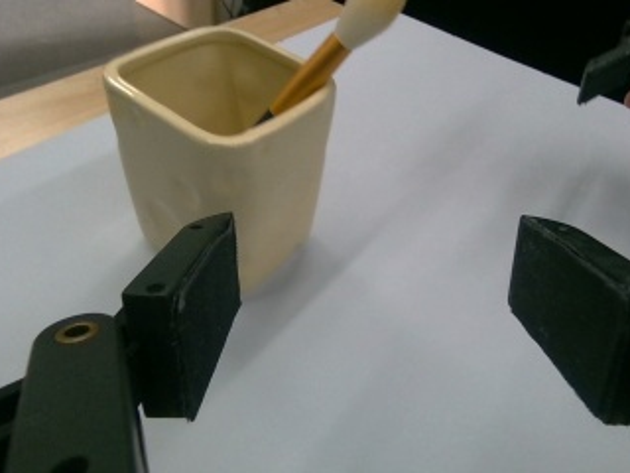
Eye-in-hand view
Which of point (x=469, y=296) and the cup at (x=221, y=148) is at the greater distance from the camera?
point (x=469, y=296)
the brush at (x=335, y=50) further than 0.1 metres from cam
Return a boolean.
True
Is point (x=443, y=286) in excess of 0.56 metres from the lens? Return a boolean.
False
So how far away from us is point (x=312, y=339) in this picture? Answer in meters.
0.234
